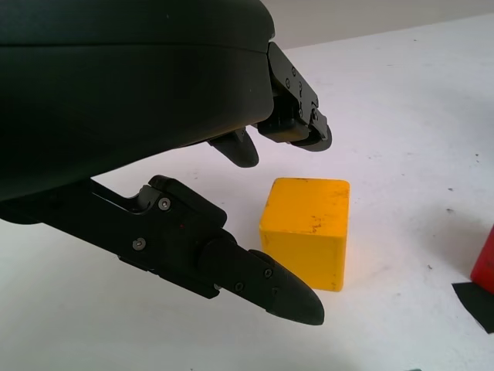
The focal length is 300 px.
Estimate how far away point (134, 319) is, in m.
0.188
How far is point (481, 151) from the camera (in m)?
0.241
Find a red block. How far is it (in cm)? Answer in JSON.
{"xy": [481, 267], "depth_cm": 15.9}
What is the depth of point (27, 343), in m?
0.188
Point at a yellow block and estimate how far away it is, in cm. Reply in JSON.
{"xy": [304, 222], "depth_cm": 16.2}
